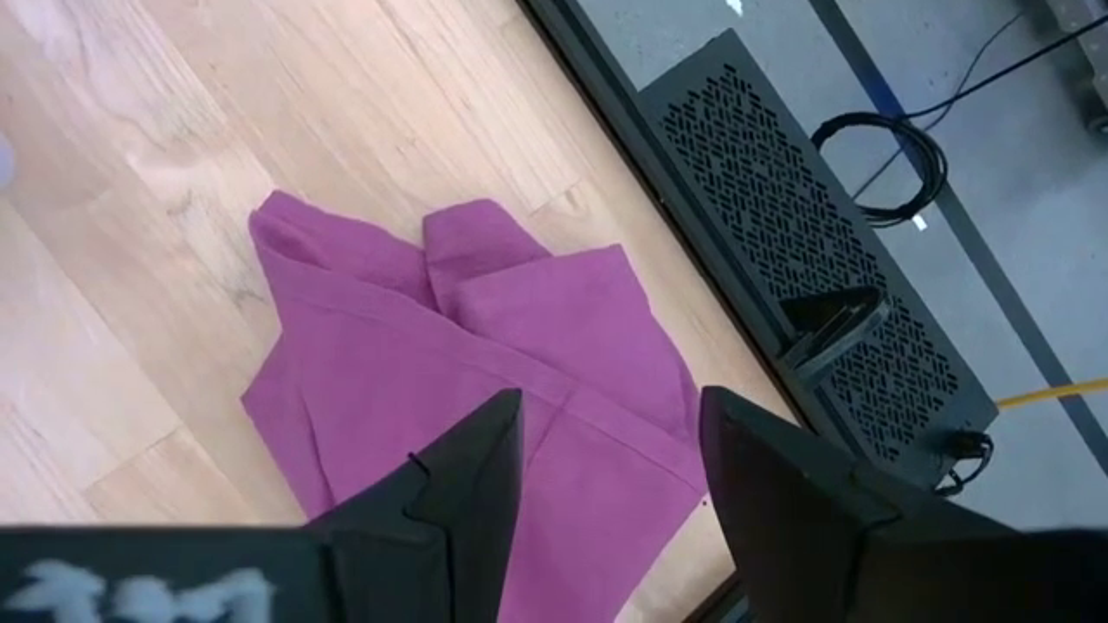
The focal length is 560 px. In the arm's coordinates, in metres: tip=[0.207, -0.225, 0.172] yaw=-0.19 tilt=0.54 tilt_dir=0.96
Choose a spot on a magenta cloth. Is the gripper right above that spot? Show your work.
Magenta cloth: pixel (468, 381)
Spot straight below the gripper: (494, 396)
Offset right in the image ≈ -0.016 m
Offset up in the image ≈ 0.007 m
Image right, in the arm's axes = (cos(yaw), sin(yaw)) = (cos(-0.19), sin(-0.19)) = (0.982, -0.189)
Image up, in the arm's axes = (-sin(yaw), cos(yaw)) = (0.189, 0.982)
Move = offset right × image right + offset up × image up = -0.016 × (0.982, -0.189) + 0.007 × (0.189, 0.982) = (-0.014, 0.010) m
New position = tip + move = (0.207, -0.225) + (-0.014, 0.010) = (0.193, -0.215) m
Distance to move = √((-0.014)² + 0.010²) = 0.017 m
Lined up (within 0.02 m)? 0.017 < 0.02, so yes
